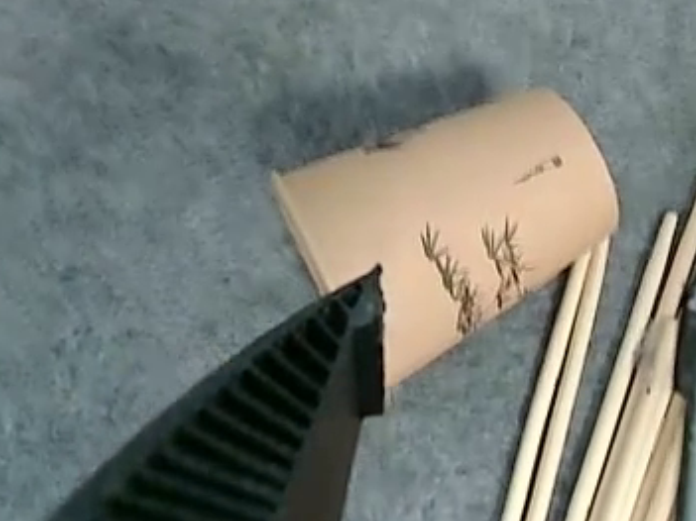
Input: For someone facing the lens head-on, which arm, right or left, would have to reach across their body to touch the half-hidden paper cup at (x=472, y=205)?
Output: right
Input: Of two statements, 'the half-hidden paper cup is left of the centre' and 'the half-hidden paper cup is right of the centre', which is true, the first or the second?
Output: the second
